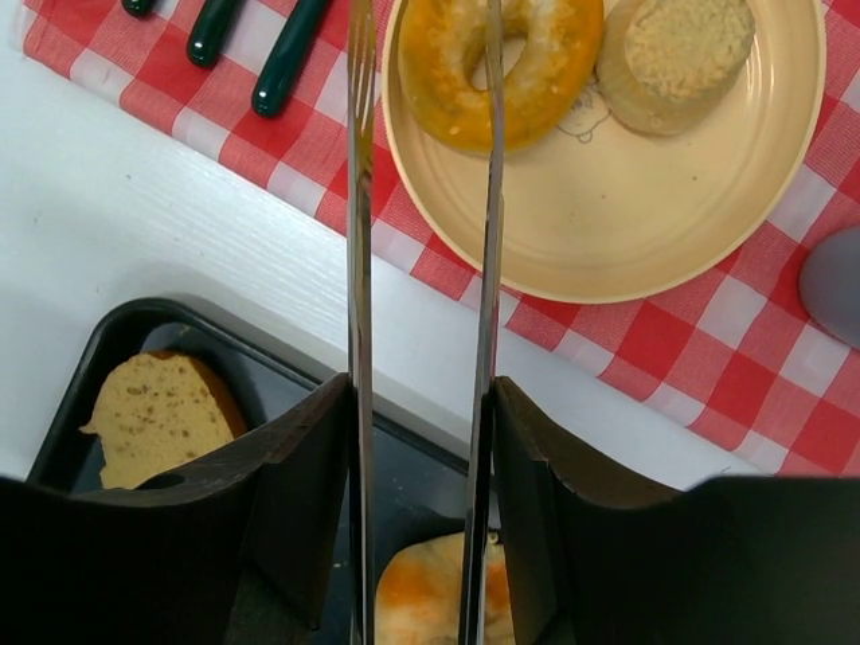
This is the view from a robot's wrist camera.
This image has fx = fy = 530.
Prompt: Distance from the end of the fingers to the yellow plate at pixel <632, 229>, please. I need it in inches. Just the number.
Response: 6.7

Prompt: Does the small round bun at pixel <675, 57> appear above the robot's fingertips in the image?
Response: Yep.

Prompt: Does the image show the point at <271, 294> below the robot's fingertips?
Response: Nope.

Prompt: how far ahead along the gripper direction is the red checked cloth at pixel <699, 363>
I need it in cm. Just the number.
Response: 8.0

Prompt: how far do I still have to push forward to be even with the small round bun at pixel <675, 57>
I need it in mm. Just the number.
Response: 145

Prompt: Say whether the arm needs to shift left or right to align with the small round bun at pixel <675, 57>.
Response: right

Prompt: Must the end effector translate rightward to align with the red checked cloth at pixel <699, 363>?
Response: Yep.

